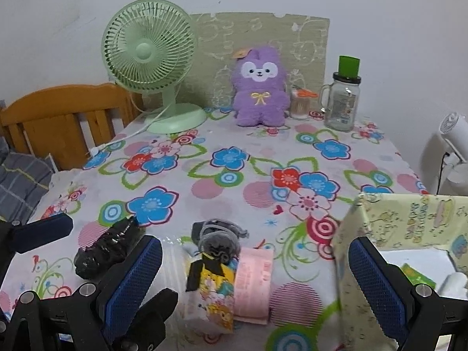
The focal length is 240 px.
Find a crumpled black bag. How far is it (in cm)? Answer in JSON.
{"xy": [107, 248], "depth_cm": 24.8}
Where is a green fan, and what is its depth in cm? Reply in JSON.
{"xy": [147, 51], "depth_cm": 40.7}
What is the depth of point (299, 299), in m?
0.234
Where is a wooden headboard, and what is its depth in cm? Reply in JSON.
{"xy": [59, 114], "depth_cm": 68.0}
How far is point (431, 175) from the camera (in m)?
0.811
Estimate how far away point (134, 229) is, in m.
0.278
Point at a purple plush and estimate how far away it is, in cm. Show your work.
Pixel: (260, 86)
Endpoints: (233, 87), (285, 85)
Apparent size = √((285 − 233)² + (87 − 85)²) = 52 px
Real size ≈ 13.2 cm
Depth = focal length × real size ÷ apparent size = 240 × 13.2 ÷ 52 = 60.9 cm
